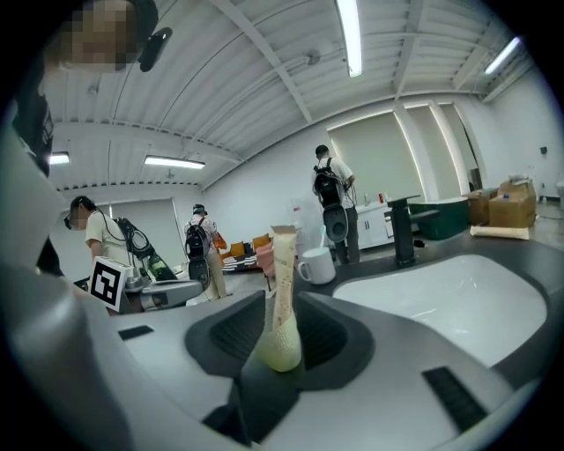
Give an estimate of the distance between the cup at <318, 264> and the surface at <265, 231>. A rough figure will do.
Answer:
A straight line from the cup at <318, 264> to the surface at <265, 231> would be 3.1 m long.
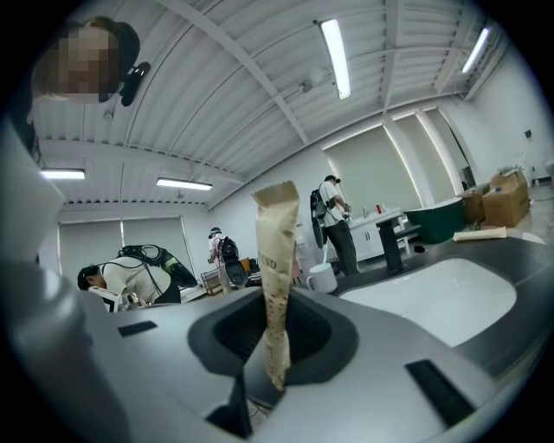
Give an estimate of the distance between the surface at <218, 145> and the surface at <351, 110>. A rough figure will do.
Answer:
A straight line from the surface at <218, 145> to the surface at <351, 110> would be 2.8 m long.
